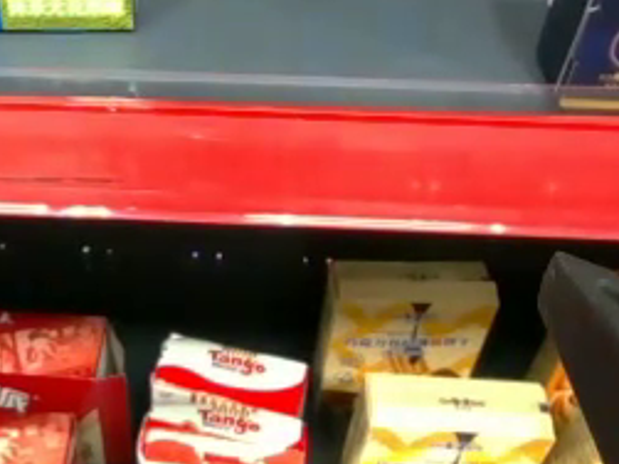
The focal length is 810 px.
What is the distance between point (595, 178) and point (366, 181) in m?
0.076

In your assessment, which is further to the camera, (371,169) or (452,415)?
(452,415)

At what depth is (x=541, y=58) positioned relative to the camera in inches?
11.71

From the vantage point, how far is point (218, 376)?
520 millimetres

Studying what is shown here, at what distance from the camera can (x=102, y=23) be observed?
11.32 inches

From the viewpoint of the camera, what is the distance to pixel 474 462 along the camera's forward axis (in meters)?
0.580

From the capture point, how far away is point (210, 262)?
2.419ft

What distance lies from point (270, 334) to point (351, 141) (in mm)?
491

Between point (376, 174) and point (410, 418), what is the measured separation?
1.003 feet

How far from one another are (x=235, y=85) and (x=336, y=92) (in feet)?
0.110

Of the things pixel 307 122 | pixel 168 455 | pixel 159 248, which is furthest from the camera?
pixel 159 248

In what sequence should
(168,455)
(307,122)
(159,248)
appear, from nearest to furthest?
1. (307,122)
2. (168,455)
3. (159,248)

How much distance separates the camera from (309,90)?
274 millimetres

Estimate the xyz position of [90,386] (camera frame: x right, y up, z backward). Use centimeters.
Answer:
(-15.5, -10.7, -54.5)

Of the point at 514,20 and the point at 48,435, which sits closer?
the point at 514,20

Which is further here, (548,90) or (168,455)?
(168,455)

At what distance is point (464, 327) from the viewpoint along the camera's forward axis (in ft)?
2.120

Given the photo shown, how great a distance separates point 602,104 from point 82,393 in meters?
0.397

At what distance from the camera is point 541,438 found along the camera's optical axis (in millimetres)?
562

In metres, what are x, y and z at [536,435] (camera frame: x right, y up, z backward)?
(0.148, -0.137, -0.561)

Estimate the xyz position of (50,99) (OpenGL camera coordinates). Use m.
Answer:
(-0.086, 0.044, -0.260)

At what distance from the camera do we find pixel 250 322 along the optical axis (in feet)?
2.491

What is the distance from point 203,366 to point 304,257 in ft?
0.769
